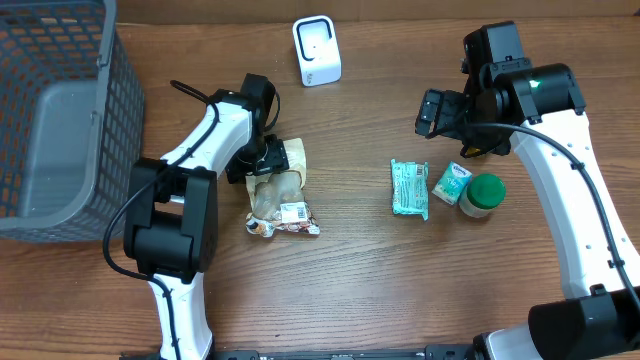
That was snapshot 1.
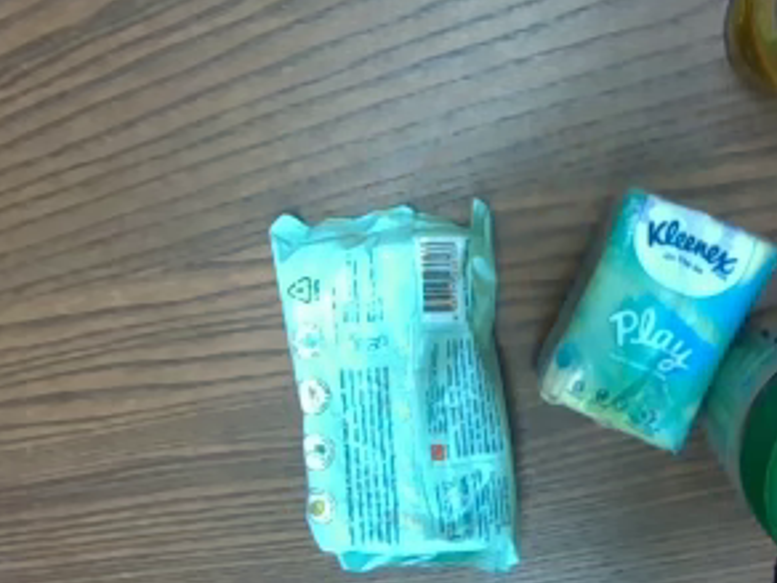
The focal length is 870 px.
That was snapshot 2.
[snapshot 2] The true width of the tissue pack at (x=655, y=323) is 52 millimeters.
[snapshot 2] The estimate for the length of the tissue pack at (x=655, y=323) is 73 millimeters.
